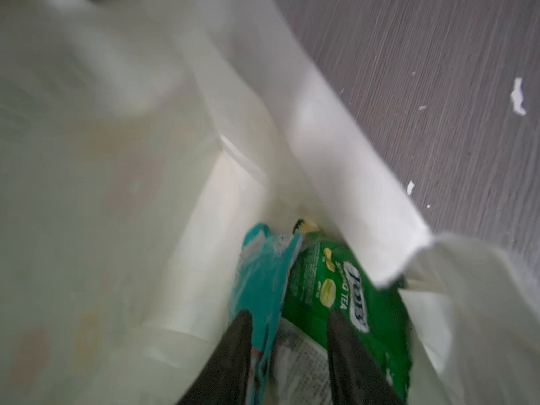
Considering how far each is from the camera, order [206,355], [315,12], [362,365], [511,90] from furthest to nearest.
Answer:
1. [315,12]
2. [206,355]
3. [511,90]
4. [362,365]

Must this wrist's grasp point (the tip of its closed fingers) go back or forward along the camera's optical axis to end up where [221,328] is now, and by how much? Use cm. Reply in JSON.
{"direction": "forward", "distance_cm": 19.3}

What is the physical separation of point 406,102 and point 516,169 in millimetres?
111

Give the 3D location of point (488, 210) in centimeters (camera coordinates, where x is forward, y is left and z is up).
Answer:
(17.1, -18.0, -0.6)

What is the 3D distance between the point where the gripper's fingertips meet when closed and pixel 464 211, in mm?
184

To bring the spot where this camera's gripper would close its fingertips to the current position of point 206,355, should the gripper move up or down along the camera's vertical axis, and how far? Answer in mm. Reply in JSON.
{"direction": "down", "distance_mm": 127}

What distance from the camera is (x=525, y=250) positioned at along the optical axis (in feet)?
0.507

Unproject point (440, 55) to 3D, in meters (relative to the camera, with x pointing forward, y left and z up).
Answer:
(0.218, -0.180, 0.145)

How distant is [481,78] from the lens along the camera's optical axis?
19.3cm

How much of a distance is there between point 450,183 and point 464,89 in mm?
91

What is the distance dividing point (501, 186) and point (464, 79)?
0.105 m

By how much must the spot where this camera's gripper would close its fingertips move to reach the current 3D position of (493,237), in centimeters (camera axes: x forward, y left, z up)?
(7.1, -17.0, 2.1)

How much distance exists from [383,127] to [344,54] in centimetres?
12.2

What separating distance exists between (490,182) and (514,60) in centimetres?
11.0

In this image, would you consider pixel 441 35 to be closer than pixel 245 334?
No

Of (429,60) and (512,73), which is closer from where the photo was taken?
(512,73)

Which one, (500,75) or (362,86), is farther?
(362,86)

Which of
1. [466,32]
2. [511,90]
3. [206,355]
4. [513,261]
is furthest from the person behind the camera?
[206,355]

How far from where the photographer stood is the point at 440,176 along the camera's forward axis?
0.642 ft

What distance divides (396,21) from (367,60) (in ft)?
0.179

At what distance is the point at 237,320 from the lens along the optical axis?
0.086 metres

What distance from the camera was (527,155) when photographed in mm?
164

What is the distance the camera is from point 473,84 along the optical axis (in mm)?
196

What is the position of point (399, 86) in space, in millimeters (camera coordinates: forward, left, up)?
(236, -144, 121)

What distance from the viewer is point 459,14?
0.710 ft

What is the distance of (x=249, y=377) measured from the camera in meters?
0.095

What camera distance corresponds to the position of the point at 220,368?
0.217 feet
